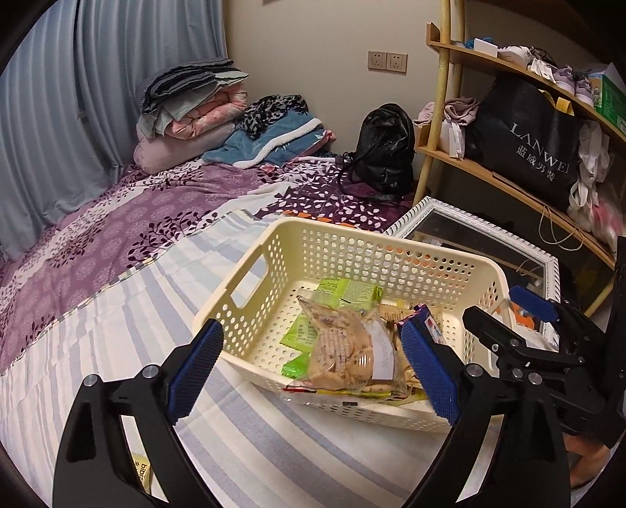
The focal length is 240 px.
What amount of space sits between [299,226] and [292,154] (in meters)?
0.816

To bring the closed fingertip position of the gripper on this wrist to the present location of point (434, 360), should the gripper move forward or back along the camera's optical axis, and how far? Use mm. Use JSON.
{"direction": "back", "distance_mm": 54}

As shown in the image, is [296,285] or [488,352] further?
[296,285]

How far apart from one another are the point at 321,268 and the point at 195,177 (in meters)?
0.837

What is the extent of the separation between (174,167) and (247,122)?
431 mm

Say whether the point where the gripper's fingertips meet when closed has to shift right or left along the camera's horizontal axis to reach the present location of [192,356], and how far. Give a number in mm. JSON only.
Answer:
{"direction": "left", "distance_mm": 45}

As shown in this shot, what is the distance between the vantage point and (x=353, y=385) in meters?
0.124

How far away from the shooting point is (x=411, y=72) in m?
0.649

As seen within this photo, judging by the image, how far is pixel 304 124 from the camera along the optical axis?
1.033 metres

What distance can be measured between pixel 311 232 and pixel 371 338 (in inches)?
7.27

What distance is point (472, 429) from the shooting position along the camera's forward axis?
42 millimetres

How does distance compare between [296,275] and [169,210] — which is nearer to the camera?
[296,275]

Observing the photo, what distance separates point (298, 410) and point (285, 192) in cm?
66.8

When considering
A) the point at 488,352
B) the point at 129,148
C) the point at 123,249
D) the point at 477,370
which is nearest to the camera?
the point at 477,370

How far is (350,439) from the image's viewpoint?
0.616ft

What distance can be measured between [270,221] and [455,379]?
20.02 inches

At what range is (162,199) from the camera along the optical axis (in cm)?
79.4

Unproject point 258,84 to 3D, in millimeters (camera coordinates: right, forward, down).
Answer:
(-313, 1162, -1039)

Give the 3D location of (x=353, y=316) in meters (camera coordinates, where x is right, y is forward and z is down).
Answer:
(0.029, 0.156, 0.041)

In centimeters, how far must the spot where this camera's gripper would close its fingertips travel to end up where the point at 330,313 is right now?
3.4

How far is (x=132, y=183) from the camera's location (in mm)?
936

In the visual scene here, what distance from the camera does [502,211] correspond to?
26.45 inches

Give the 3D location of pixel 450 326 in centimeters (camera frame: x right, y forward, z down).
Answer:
(19.2, 27.9, 9.6)

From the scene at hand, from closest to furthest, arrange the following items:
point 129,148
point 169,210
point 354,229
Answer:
1. point 354,229
2. point 169,210
3. point 129,148

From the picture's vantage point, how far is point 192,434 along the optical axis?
18.6 centimetres

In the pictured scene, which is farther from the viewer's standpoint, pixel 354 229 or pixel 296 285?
pixel 296 285

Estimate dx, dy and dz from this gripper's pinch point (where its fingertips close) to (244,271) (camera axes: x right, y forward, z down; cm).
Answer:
(-6.8, 11.4, -1.9)
